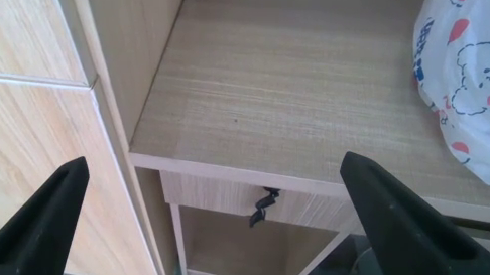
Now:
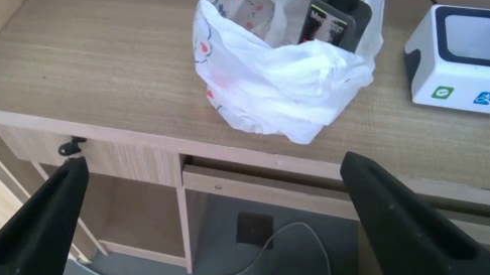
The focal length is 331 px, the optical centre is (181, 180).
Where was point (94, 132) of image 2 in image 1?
[315, 187]
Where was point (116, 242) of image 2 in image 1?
[202, 270]
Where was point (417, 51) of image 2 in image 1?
out of view
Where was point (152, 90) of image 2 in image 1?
[367, 136]
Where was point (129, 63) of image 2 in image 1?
[326, 103]
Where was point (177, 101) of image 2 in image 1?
[402, 150]
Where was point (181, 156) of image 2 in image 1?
hidden
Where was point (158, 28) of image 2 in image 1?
[340, 60]
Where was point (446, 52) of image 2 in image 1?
out of view
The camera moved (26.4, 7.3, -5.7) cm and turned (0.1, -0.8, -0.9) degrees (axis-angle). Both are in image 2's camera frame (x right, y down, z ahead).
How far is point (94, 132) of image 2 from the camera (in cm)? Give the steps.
Same point in image 1: (315, 187)
Lens distortion: small
With the camera's turn undone = (315, 187) rotated by (-0.1, 0.8, 0.9) degrees = (320, 190)
Shift in x = 320 - 94 = 226 px
Pixels from centre = 320 - 181 = 139 px
Depth = (focal length · move right - pixels from centre · move ahead) / shift = (331 · 26.4 - 139 · (-5.7)) / 226 = (8738.4 - (-792.3)) / 226 = 9530.7 / 226 = 42.2 cm
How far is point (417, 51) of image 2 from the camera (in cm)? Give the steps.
Same point in image 1: out of view, so can't triangulate
Depth by eye ≈ 40.9 cm
